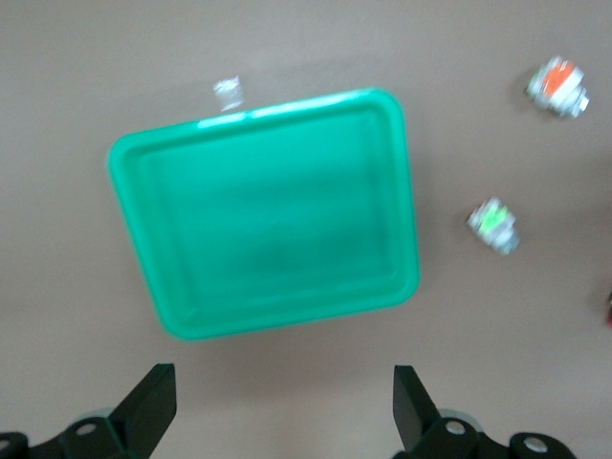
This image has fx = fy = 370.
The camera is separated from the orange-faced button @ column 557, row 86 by 16.1 in.
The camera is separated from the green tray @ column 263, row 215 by 18.3 in.
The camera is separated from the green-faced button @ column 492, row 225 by 18.0 in.
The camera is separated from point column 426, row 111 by 17.0 in.
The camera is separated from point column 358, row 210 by 18.3 in.
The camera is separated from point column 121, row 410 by 4.5 in.
